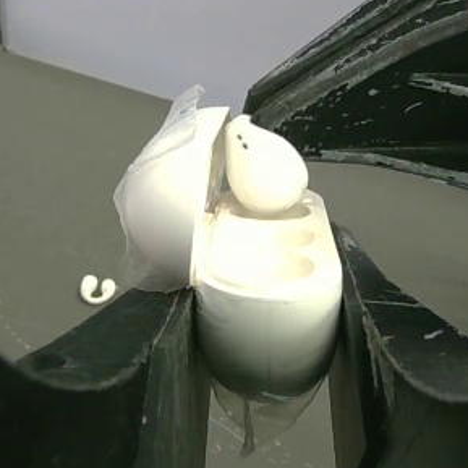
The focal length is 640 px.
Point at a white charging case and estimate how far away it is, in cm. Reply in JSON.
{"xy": [263, 274], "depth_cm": 10.2}
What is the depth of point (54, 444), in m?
0.047
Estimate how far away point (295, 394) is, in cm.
10.2
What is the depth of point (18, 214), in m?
0.587
